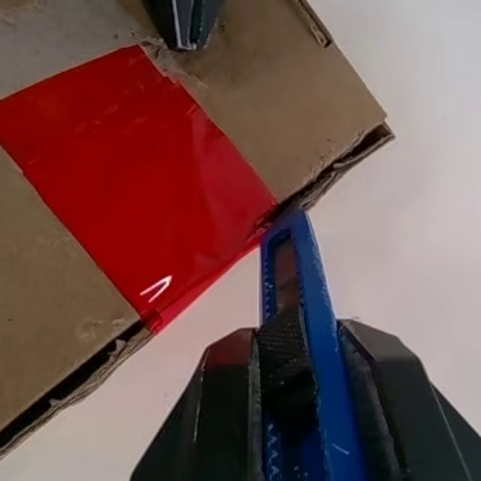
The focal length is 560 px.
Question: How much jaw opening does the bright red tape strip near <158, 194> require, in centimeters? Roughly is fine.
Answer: 6 cm

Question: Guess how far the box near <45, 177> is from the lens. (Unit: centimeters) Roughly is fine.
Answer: The box near <45, 177> sits about 11 cm away.

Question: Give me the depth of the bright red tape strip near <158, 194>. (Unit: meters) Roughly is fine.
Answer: Approximately 0.12 m.

